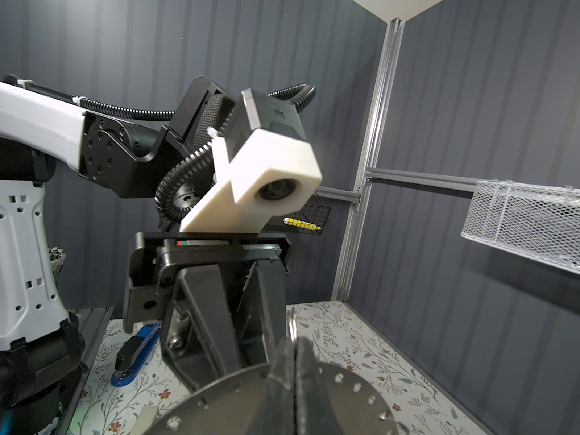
is pixel x=476, y=381 behind pixel x=42, y=96 depth-wise
yep

Guess how far pixel x=69, y=36 is from the lens.
20.6 inches

Can you tell how far pixel x=200, y=244 is from the camera?
5.7 inches

Q: distance between pixel x=439, y=157 and pixel x=69, y=36?
35.6 inches

Estimate how far from the lens pixel x=439, y=157 is.
25.4 inches

Which is the more distant of pixel x=521, y=262 and pixel x=297, y=79?
pixel x=297, y=79

Compute the norm of the vector from pixel x=200, y=244 to pixel x=42, y=96.
10.7 inches

